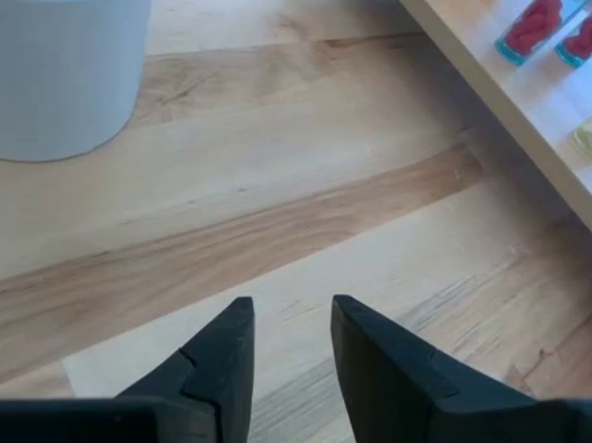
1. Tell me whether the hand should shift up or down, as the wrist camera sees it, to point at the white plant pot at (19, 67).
Up
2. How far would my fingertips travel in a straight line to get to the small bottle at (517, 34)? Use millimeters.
245 millimetres
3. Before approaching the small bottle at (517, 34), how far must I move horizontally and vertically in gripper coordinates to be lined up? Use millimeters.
Right by 145 millimetres, then up by 85 millimetres
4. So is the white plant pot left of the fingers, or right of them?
Left
